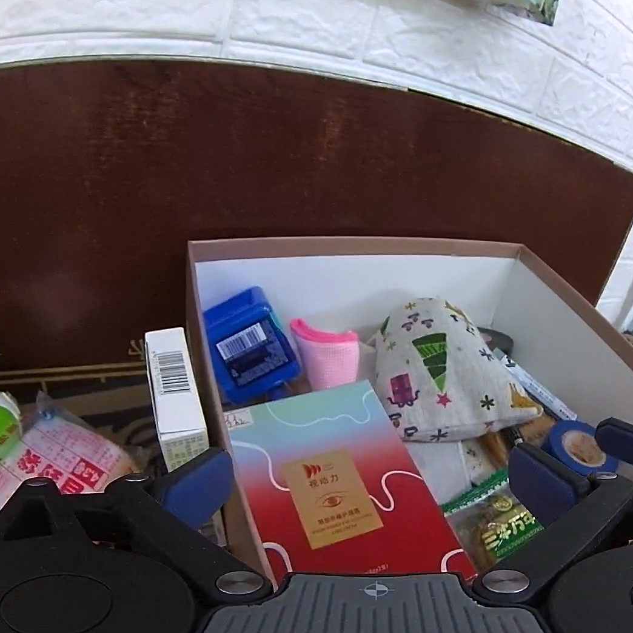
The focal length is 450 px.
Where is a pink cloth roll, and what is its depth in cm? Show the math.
Pixel: (327, 352)
Opposite edges: (300, 356), (359, 341)
Size in the image = √((359 - 300)² + (356 - 341)²) = 61 px
Real size ≈ 4.1 cm
Depth = focal length × real size / size in the image = 450 × 4.1 / 61 = 30.2 cm
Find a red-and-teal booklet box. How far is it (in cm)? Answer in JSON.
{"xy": [348, 476], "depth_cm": 22.6}
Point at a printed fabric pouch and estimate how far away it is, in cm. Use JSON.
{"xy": [445, 379], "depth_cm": 28.6}
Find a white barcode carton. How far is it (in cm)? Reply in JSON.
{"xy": [176, 391], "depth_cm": 17.8}
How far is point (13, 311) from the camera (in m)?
0.245
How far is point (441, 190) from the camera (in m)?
0.346
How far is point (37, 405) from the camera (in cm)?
24.1
